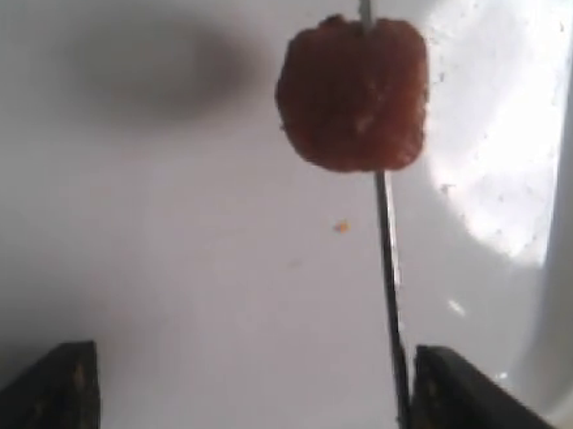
The camera sees the spot at x=349, y=181 at a depth of 14.2 cm.
Of the pair the spot at x=537, y=188 and the spot at x=165, y=347, the one farther out is the spot at x=537, y=188.
The depth of the spot at x=563, y=400 is 20.7 cm.
Measured point to point, the spot at x=9, y=421 and the spot at x=60, y=26 are 6.2 cm apart.
The actual distance between the spot at x=165, y=347 and the spot at x=349, y=181 is close to 5.3 cm.
